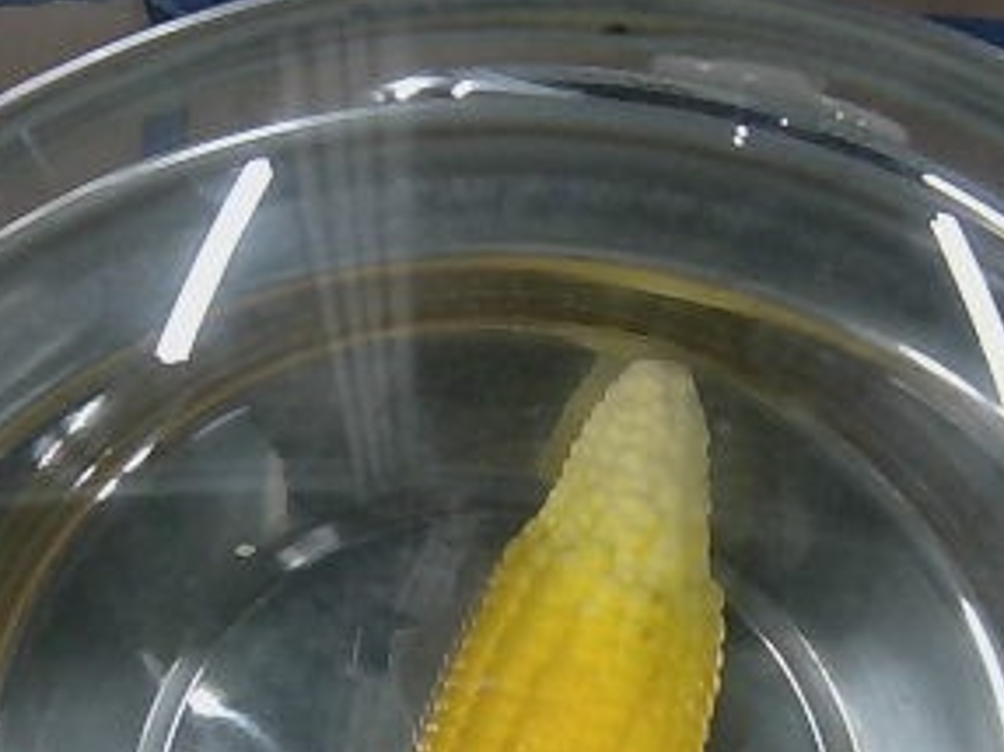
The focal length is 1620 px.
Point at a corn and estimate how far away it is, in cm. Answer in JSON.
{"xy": [568, 725], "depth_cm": 24.1}
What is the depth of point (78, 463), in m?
0.244
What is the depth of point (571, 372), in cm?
24.8
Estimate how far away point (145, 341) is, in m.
0.222
